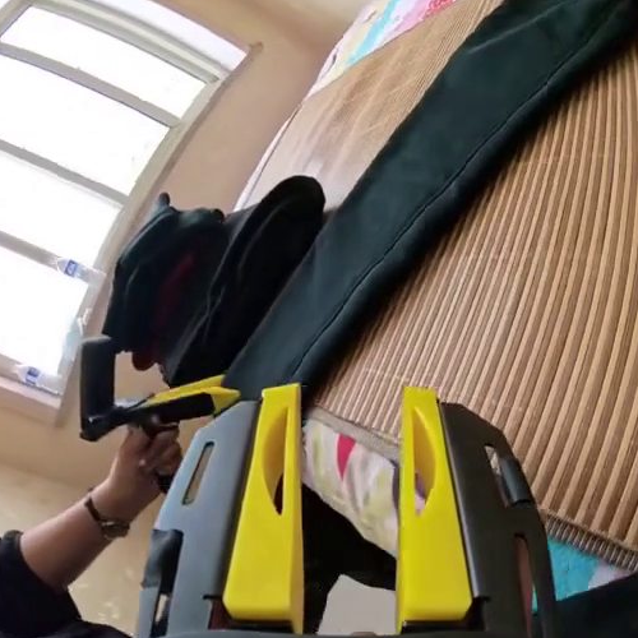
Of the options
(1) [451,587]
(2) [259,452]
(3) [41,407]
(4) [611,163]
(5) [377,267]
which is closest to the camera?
(1) [451,587]

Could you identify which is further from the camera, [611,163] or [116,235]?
[116,235]

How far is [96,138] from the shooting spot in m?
1.218

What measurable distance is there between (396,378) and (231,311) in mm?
259

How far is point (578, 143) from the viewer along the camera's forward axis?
18.6cm

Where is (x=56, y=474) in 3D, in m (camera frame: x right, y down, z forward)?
(-1.076, 0.554, 1.143)

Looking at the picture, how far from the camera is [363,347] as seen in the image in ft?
0.884

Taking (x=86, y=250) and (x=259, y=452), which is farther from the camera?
(x=86, y=250)

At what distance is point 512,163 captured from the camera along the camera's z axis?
227 millimetres

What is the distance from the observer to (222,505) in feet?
0.234

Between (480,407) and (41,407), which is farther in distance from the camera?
(41,407)

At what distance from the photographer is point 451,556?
0.057 metres

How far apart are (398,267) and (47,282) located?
1395mm

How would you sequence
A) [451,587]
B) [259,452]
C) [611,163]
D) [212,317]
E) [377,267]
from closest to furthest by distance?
1. [451,587]
2. [259,452]
3. [611,163]
4. [377,267]
5. [212,317]

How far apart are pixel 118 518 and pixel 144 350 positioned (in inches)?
11.45

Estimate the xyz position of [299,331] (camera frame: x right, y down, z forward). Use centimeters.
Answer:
(-1.8, 1.1, 32.6)

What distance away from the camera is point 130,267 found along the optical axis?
0.527 m

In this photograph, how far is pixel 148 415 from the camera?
1.183 ft

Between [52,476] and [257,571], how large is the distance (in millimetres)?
1608

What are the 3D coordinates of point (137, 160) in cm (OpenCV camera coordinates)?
(-71.5, -65.8, 130.2)

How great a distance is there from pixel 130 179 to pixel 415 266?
1408mm

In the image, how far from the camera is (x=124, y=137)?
4.169ft
